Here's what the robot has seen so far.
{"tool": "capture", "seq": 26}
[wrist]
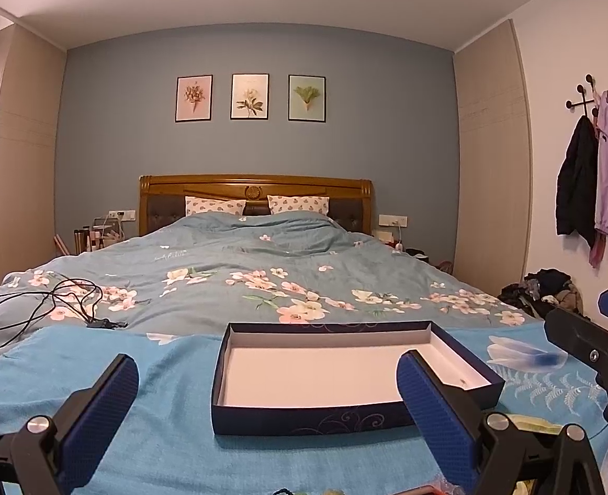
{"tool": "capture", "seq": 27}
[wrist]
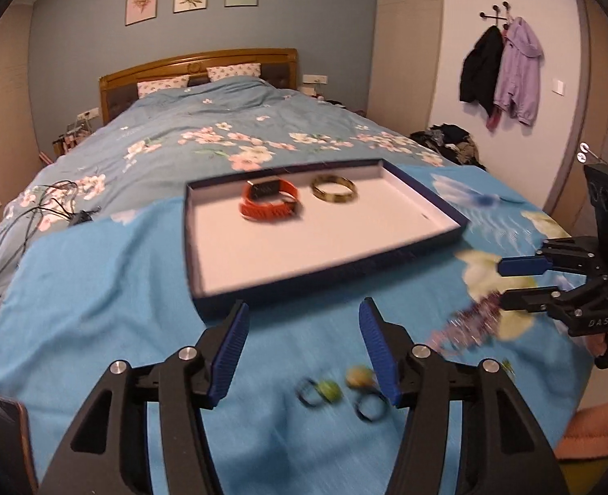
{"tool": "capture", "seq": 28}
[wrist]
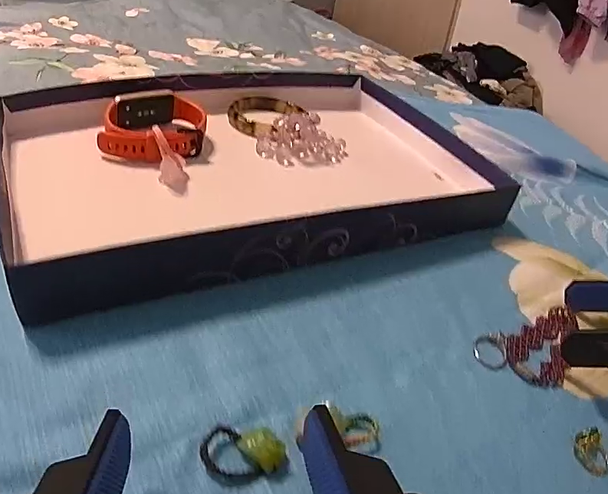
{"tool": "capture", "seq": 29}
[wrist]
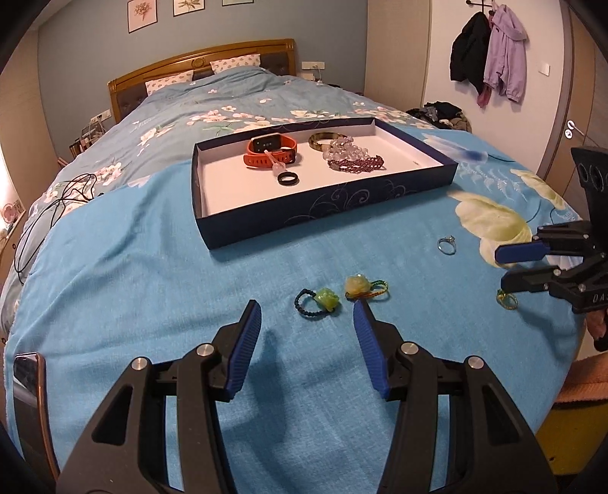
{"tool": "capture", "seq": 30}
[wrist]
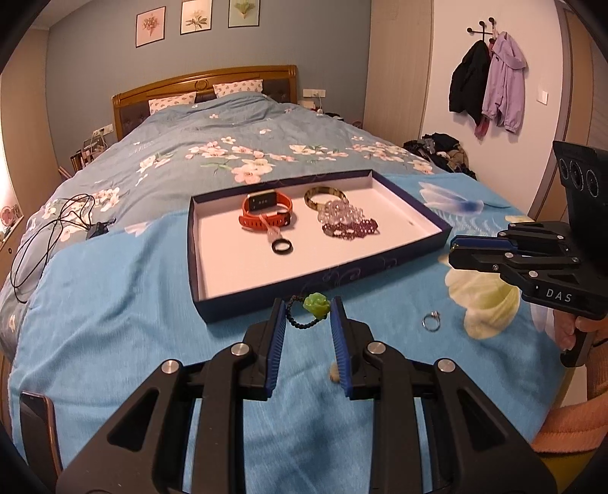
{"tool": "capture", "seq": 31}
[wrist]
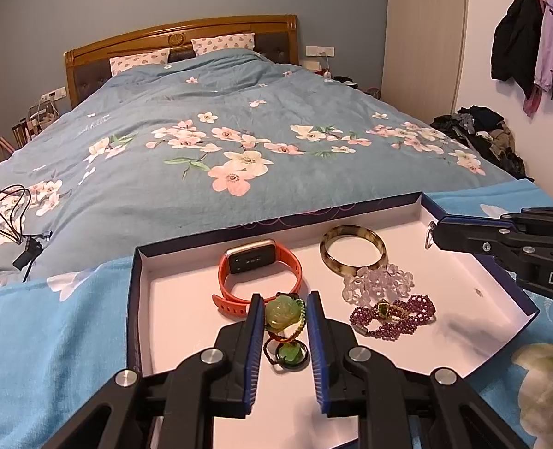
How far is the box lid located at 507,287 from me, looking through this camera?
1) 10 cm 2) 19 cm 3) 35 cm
2)
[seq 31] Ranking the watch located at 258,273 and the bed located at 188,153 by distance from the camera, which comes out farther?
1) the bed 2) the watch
1)
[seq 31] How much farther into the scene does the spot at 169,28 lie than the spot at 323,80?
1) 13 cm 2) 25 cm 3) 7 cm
2)
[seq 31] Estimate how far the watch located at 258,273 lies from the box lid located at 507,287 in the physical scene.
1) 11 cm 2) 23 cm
2)
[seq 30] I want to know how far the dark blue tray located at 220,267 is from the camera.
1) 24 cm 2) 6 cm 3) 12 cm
1)
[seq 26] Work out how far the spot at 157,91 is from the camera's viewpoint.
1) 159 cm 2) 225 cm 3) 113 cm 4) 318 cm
2)
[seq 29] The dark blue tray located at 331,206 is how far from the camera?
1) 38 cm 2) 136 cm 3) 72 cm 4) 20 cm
4)
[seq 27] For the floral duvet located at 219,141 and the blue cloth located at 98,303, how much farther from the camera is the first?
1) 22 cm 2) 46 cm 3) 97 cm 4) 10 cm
2)
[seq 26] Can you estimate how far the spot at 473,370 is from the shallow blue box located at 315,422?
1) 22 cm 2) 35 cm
1)
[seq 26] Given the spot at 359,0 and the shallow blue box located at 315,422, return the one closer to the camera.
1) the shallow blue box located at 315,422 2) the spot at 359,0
1)
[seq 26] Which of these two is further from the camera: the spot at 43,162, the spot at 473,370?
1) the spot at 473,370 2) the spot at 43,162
2)
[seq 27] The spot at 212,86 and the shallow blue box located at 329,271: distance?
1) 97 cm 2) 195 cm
2)
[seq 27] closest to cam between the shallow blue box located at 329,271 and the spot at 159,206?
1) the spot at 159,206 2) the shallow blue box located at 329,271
2)
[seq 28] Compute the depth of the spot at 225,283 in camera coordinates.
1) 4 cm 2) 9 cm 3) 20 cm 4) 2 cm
3)
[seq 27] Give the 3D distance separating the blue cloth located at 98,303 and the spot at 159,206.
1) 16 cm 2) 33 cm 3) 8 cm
1)
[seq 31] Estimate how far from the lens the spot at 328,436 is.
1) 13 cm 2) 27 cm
1)
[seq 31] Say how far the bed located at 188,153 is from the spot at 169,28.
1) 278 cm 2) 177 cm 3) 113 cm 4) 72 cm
2)
